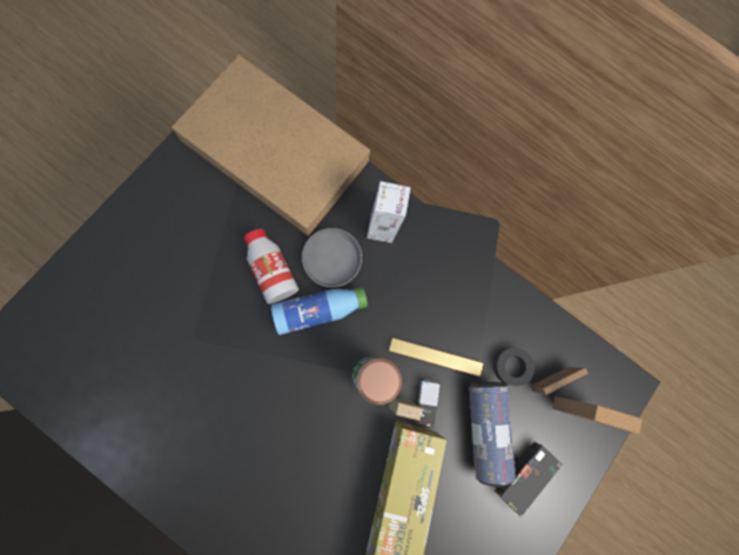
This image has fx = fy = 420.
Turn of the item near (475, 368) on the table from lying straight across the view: 15 degrees
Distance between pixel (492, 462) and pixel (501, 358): 14.6 centimetres
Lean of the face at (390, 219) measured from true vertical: 0 degrees
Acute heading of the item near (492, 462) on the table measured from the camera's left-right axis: 88 degrees
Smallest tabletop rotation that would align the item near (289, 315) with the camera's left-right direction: 15 degrees
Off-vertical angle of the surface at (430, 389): 90 degrees
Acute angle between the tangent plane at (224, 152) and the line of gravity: 90 degrees
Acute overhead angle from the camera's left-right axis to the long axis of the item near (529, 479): 46 degrees
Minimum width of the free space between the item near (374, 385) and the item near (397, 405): 1.7 centimetres
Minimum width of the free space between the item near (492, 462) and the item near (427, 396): 4.2 centimetres
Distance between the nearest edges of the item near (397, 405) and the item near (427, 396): 0.9 centimetres
